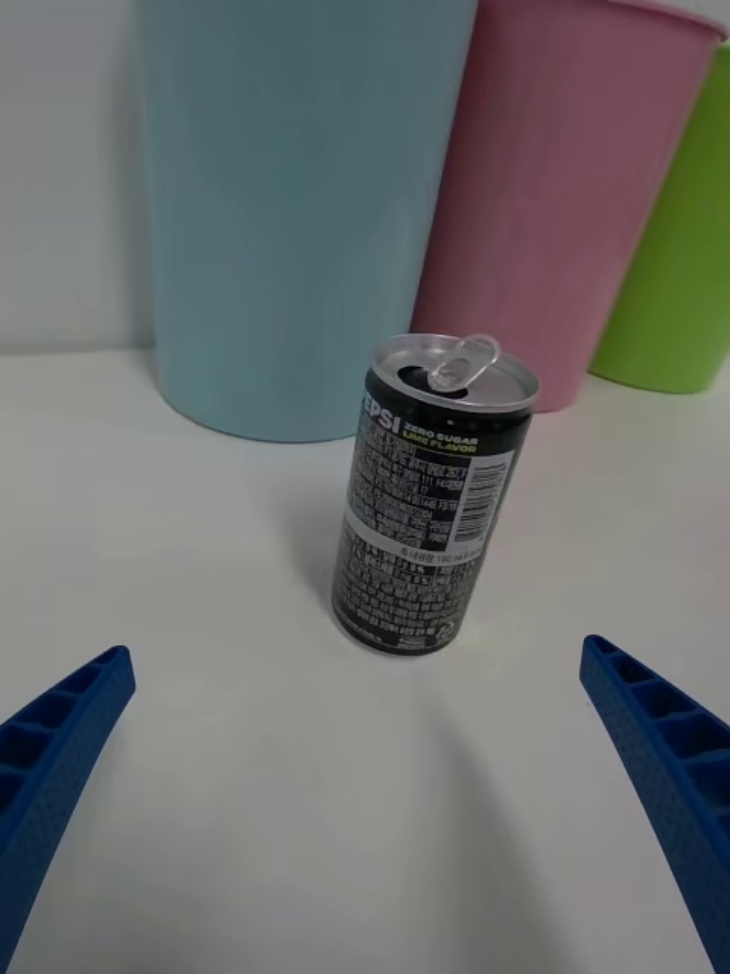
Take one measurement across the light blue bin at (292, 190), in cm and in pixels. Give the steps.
Real size ≈ 14.2 cm
Edges: (151, 220), (431, 220)
Size in pixels = 431 - 151 = 280 px
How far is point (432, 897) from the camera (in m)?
0.15
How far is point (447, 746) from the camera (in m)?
0.19
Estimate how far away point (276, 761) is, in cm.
17.6
